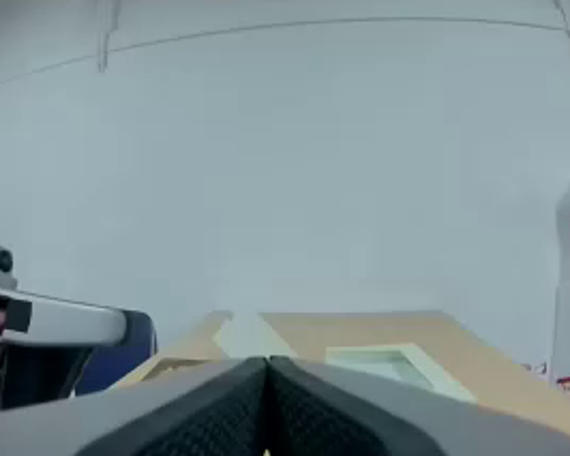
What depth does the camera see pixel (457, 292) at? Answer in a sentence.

Pixel (457, 292) is at a depth of 133.7 centimetres.

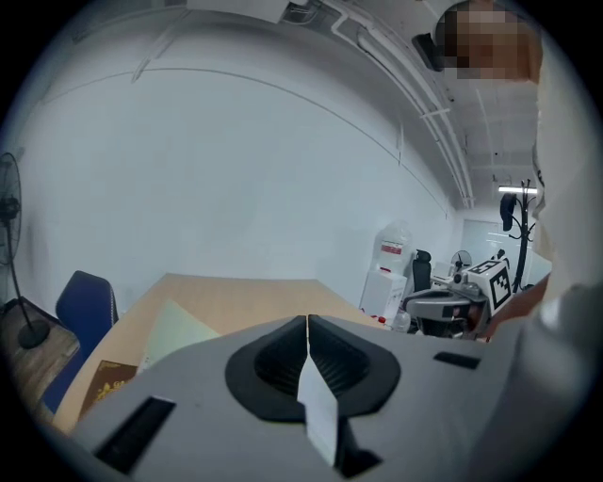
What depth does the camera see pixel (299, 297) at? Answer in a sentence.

Pixel (299, 297) is at a depth of 73.7 centimetres.

